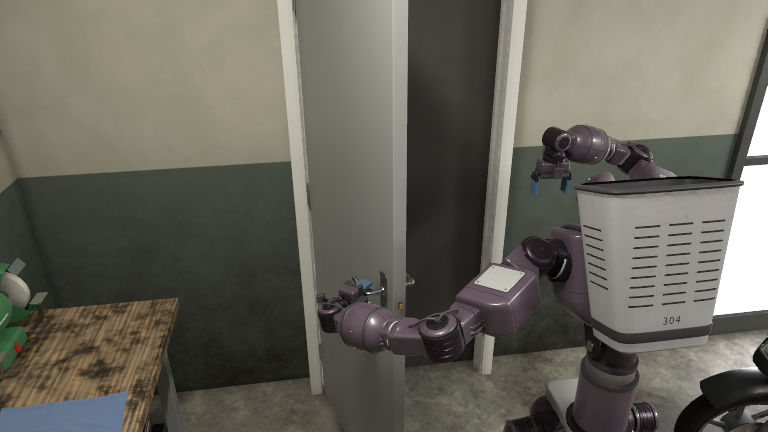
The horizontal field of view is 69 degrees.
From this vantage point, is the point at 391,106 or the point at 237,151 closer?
the point at 391,106

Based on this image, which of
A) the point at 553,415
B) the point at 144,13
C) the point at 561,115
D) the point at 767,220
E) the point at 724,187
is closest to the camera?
the point at 724,187

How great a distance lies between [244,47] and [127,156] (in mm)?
633

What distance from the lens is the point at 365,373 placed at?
2.019m

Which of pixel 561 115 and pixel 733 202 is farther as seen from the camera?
pixel 561 115

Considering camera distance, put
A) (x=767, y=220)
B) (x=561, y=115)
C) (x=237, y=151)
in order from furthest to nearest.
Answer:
(x=767, y=220), (x=561, y=115), (x=237, y=151)

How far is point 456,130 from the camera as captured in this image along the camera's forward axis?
2336 millimetres

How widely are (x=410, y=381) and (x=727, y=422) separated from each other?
1344 millimetres

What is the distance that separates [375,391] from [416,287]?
77.5cm

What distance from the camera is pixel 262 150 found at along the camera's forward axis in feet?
7.391

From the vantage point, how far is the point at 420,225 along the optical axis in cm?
250.8

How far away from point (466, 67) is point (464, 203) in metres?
0.600

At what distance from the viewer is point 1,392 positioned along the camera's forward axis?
4.828ft

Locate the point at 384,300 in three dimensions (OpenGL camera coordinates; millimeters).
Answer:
(2, -254, -1675)

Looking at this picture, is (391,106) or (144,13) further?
(144,13)

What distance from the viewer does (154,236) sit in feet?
7.687

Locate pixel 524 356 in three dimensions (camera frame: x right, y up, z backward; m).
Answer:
(0.736, -0.736, -2.925)

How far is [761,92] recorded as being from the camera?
244.6 cm

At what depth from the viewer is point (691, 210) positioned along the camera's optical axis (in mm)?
1283

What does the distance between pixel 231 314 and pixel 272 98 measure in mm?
1029

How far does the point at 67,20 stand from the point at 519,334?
2410 millimetres

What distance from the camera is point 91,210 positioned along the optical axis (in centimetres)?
225.3

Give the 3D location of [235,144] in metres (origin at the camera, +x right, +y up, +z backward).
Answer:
(-0.592, 0.285, -2.225)
